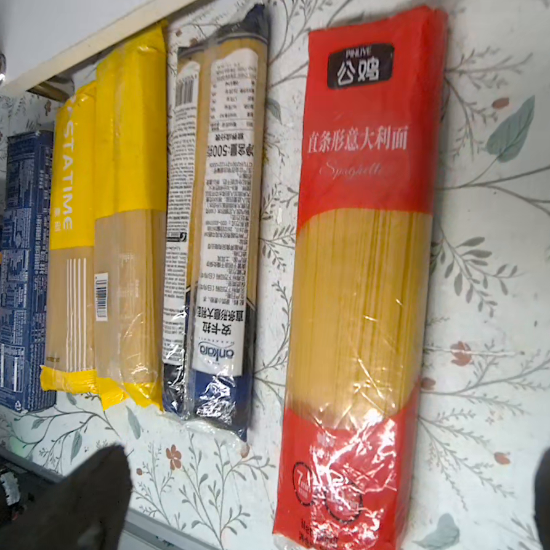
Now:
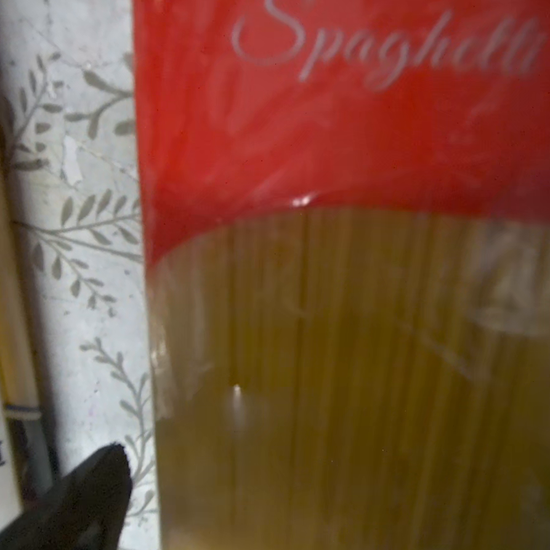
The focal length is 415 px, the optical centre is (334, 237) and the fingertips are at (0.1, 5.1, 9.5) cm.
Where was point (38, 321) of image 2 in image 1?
[259, 275]
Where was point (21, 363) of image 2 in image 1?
[253, 285]
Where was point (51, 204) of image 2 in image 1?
[271, 230]
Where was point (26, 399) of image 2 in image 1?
[252, 301]
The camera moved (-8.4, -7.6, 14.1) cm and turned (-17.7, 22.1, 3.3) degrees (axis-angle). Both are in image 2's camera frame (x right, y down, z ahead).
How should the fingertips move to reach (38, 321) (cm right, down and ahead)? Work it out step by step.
In image 1: (259, 275)
Lens distortion: small
Corrected for the turn = (259, 275) rotated by (17.7, -22.1, -3.3) degrees = (65, 150)
Parallax in y = 150 - 321 = -171 px
Pixels from centre = 150 - 237 = -87 px
Depth = (focal length * move down - pixels from centre * move ahead) / parallax = (415 * (-7.6) - (-87) * 14.1) / (-171) = (-3154 - (-1226.7)) / (-171) = -1927.3 / (-171) = 11.3 cm
Right of the camera ~ -8.1 cm
Down from the camera ~ 2.1 cm
Offset = (right, down, depth) - fingertips = (-8.1, 2.1, 11.3) - (0.1, 5.1, 9.5) = (-8.2, -3.0, 1.8) cm
Between the fingers? no
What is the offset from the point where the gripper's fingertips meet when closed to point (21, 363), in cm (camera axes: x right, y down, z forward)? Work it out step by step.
In image 1: (253, 285)
Lens distortion: small
Corrected for the turn = (253, 285) rotated by (17.7, -22.1, -3.3) degrees = (59, 162)
Parallax in y = 162 - 363 = -201 px
Pixels from centre = 162 - 237 = -75 px
Depth = (focal length * move down - pixels from centre * move ahead) / parallax = (415 * (-7.6) - (-75) * 14.1) / (-201) = (-3154 - (-1057.5)) / (-201) = -2096.5 / (-201) = 10.4 cm
Right of the camera ~ -7.9 cm
Down from the camera ~ 3.0 cm
Offset = (right, down, depth) - fingertips = (-7.9, 3.0, 10.4) - (0.1, 5.1, 9.5) = (-8.0, -2.1, 0.9) cm
Between the fingers? no
